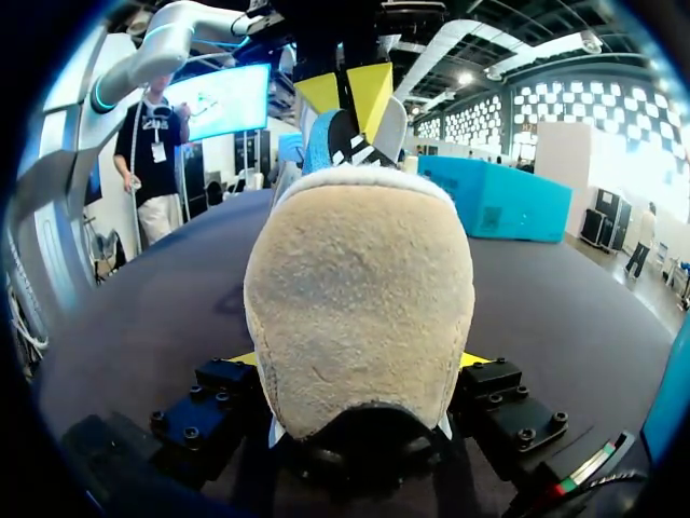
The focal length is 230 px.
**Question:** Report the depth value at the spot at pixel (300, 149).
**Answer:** 2638 millimetres.

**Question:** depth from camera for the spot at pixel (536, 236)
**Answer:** About 383 millimetres.

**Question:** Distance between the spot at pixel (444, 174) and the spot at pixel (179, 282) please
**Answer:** The distance is about 537 millimetres.

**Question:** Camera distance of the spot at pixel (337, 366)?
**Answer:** 52 millimetres, roughly.

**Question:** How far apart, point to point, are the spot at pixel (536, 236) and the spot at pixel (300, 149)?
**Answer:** roughly 2930 millimetres

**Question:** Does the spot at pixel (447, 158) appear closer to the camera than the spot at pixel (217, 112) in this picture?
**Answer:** Yes

